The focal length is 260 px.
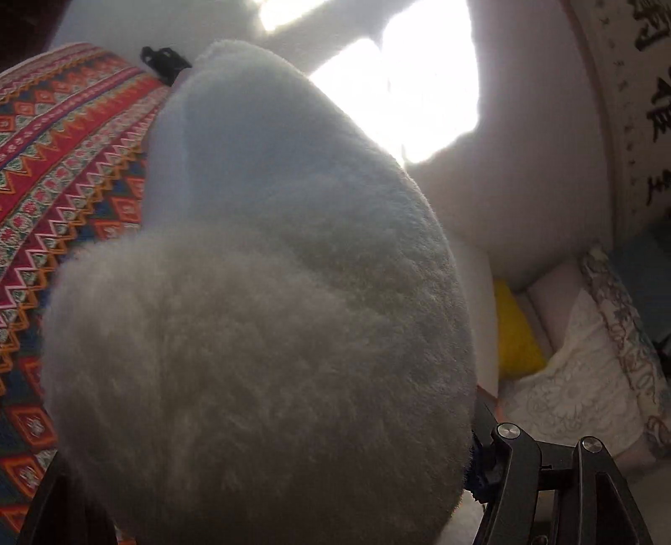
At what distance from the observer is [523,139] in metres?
0.591

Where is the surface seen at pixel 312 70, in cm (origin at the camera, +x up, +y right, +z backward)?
(48.0, -5.6, -48.4)

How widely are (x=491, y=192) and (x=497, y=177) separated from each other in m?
0.060

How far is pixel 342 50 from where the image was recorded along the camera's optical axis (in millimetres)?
447

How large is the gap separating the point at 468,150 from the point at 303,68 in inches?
19.51

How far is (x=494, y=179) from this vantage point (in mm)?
713

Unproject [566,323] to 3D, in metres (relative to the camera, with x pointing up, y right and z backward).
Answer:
(-0.167, 0.849, -0.714)

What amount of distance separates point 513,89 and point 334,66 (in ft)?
1.610

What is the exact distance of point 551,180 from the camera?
0.683 meters

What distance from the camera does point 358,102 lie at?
553 mm

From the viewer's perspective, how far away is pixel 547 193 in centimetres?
72.7

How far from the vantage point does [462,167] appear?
0.688m

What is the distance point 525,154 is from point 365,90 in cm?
53.9

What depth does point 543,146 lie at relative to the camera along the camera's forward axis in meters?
0.594

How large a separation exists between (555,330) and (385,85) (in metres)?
0.984

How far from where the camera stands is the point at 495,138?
60.3 cm

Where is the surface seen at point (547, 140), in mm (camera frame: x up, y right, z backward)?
(440, 674, -576)
